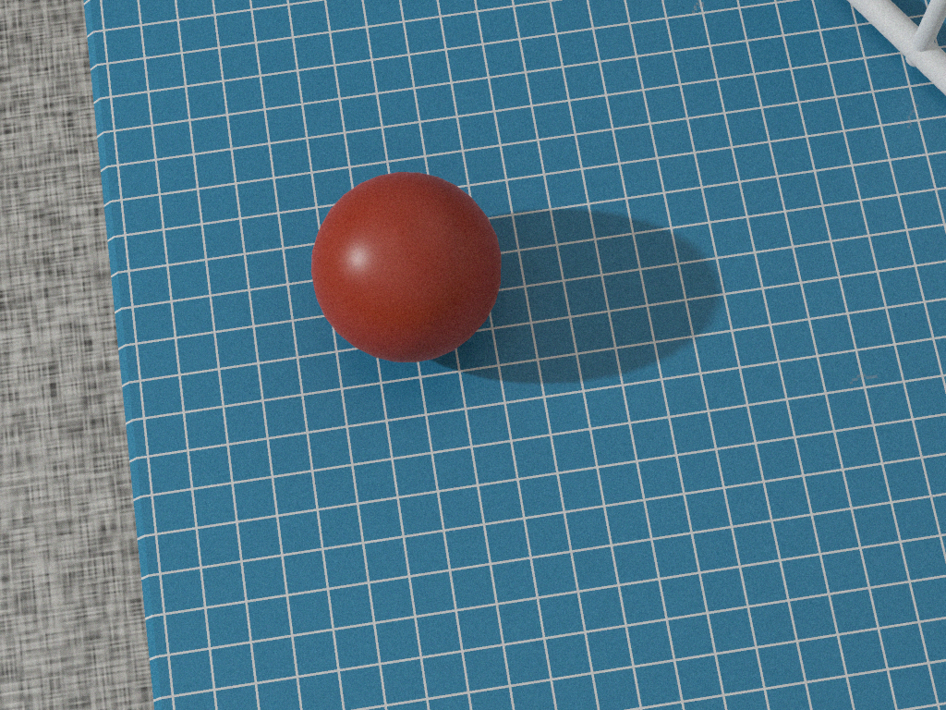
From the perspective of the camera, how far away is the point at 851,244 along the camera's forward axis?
1.464 feet

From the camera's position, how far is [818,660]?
41.5 cm

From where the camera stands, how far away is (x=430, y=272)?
0.402 metres

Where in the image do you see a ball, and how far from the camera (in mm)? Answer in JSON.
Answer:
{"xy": [406, 266], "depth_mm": 401}

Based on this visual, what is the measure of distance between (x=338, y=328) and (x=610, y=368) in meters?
0.066

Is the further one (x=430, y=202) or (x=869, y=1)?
(x=869, y=1)

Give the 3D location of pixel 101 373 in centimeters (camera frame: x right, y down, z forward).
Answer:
(-26.5, 1.3, 133.8)

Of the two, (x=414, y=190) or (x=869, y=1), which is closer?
(x=414, y=190)

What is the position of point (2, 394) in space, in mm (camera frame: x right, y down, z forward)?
(-335, 28, 1333)

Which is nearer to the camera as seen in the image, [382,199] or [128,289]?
[382,199]

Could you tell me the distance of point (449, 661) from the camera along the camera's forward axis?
41.6cm

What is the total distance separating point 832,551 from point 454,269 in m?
0.107

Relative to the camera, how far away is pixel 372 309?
40.4 cm

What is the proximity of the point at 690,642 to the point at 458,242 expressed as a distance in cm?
10.3

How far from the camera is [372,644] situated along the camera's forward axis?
41.7 cm

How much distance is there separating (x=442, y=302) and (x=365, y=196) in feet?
0.096

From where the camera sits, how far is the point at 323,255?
0.410m

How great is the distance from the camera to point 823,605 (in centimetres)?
41.9
